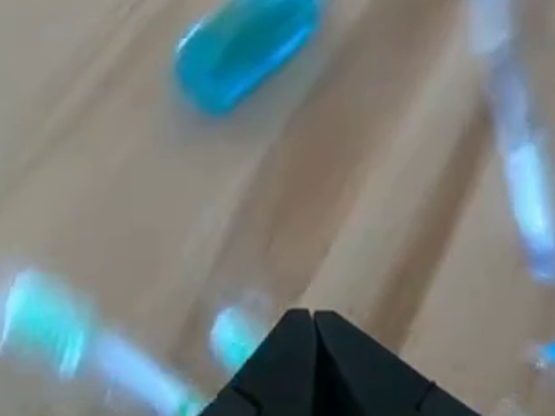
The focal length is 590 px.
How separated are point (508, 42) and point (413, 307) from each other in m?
0.16

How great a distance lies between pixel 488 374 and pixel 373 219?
7.7cm

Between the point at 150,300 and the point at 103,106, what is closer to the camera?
the point at 150,300

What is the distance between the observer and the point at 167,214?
22.0 cm

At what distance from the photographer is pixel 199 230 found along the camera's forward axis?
22.2 centimetres

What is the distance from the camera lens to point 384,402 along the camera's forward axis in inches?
2.72

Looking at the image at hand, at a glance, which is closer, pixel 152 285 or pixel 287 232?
pixel 152 285

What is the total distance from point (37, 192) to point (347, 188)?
122mm

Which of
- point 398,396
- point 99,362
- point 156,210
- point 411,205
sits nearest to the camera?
point 398,396

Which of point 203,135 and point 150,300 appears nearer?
point 150,300

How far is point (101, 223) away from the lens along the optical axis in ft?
0.69

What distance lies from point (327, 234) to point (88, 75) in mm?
113

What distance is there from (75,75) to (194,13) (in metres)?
0.06

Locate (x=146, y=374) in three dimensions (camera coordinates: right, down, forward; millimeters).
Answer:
(-44, 56, 195)

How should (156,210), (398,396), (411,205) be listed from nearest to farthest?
(398,396) → (156,210) → (411,205)

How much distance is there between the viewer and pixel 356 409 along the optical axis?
0.228 ft

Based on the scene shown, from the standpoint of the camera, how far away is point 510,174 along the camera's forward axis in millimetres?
281

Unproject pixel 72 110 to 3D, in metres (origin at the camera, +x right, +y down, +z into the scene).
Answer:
(-0.078, -0.037, 0.224)

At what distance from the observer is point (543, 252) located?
0.27 metres

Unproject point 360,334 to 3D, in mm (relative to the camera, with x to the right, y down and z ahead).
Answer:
(13, 20, 92)

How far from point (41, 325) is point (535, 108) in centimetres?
25.1

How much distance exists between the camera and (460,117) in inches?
11.22

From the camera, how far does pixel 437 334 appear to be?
0.777 ft
